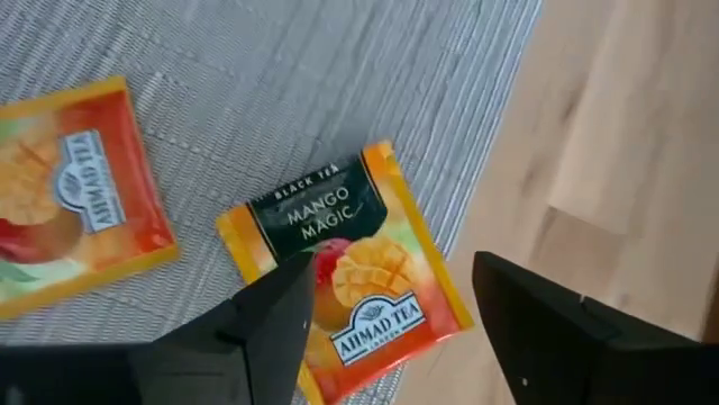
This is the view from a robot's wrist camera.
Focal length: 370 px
Prompt: Using depth, how far is the spot at pixel x=497, y=244 from the mango sachet located at x=343, y=270, in mm? Format: JSON
Response: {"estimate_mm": 63}

Prompt: What's the as-the-crow-flies distance from the spot at pixel x=53, y=322 to the spot at pixel x=112, y=180, in mm? Format: JSON
Response: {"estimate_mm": 49}

Prompt: Next: the spot at pixel x=552, y=100 or the spot at pixel x=238, y=326, which is closer to the camera? Format: JSON
Response: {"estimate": "spot at pixel x=238, y=326"}

Prompt: how far apart the spot at pixel x=366, y=132 and the spot at pixel x=238, y=326
I need it in mm. Format: JSON
Response: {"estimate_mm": 93}

Prompt: the depth at the mango sachet located at x=343, y=270, in mm? Format: JSON
Response: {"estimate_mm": 129}

